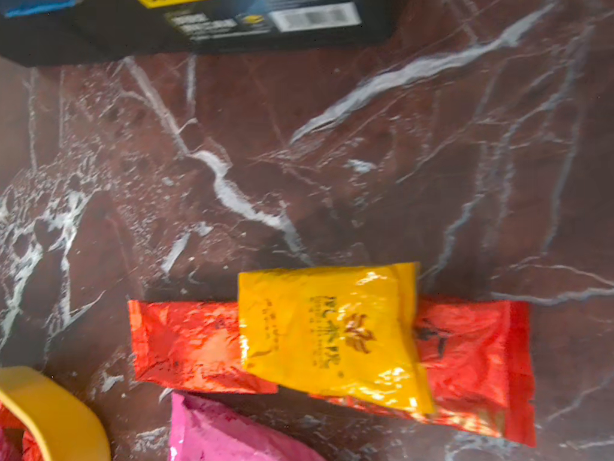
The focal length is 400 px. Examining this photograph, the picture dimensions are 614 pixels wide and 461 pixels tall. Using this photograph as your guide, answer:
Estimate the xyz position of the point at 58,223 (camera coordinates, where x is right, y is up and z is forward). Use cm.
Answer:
(-21.9, 0.7, 31.8)

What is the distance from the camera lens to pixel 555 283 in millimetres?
217

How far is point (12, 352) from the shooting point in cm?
32.3

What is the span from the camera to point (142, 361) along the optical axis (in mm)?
260

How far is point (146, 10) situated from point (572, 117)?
0.21 meters

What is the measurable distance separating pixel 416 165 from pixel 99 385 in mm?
267

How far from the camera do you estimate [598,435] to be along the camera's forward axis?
20.6cm

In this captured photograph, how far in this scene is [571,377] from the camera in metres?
0.21

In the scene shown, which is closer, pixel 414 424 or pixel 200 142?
pixel 414 424

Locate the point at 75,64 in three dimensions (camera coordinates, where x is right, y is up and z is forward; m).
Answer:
(-0.200, 0.136, 0.323)

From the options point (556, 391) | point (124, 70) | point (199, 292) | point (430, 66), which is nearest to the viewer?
point (556, 391)

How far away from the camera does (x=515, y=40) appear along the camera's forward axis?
23.2 centimetres

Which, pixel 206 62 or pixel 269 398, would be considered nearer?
pixel 269 398

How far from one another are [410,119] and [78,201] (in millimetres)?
256

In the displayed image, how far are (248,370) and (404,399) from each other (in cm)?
9.2

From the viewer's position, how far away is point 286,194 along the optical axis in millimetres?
259

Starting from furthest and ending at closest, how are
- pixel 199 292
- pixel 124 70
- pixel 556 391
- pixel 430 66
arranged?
pixel 124 70, pixel 199 292, pixel 430 66, pixel 556 391

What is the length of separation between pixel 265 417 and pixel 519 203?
0.563 feet

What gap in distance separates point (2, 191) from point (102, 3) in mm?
245

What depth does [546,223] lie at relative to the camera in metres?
0.22

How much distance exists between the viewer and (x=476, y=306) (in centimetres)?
19.8

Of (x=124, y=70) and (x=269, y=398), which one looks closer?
(x=269, y=398)

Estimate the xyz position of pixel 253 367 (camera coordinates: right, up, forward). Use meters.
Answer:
(-0.031, -0.072, 0.225)
